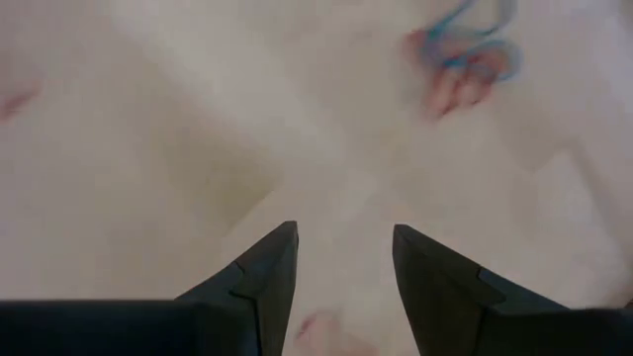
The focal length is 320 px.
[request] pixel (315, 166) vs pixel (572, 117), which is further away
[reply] Pixel (572, 117)
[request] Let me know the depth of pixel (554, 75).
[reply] 23.6 centimeters
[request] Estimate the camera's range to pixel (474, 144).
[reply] 22.7 centimeters
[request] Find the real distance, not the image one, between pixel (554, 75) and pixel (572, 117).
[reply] 3.6 centimeters
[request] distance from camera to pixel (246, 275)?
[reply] 6.7 centimeters
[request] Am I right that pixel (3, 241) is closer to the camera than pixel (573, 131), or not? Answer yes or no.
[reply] Yes
